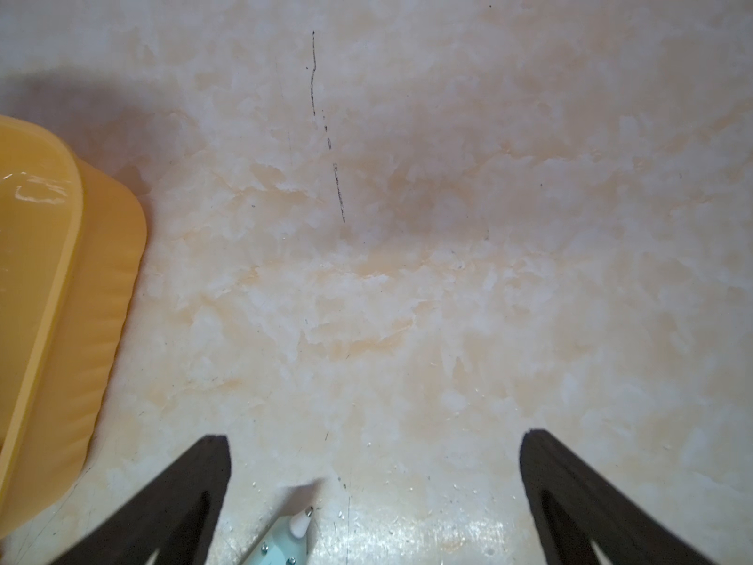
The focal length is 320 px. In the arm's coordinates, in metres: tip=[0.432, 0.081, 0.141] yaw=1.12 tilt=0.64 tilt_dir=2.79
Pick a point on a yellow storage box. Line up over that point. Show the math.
Yellow storage box: at (30, 228)
Spot straight below the gripper: (385, 389)
Offset right in the picture ≈ -0.286 m
Offset up in the picture ≈ 0.113 m
Picture right, in the arm's axes = (cos(yaw), sin(yaw)) = (cos(1.12), sin(1.12)) = (0.436, 0.900)
Picture up, in the arm's axes = (-sin(yaw), cos(yaw)) = (-0.900, 0.436)
Move = offset right × picture right + offset up × picture up = -0.286 × (0.436, 0.900) + 0.113 × (-0.900, 0.436) = (-0.226, -0.208) m
Goal = tip + move = (0.432, 0.081) + (-0.226, -0.208) = (0.206, -0.127) m
Length of the move = √((-0.226)² + (-0.208)²) = 0.307 m
Lined up before moving (within 0.02 m)? 0.307 ≥ 0.02, so no
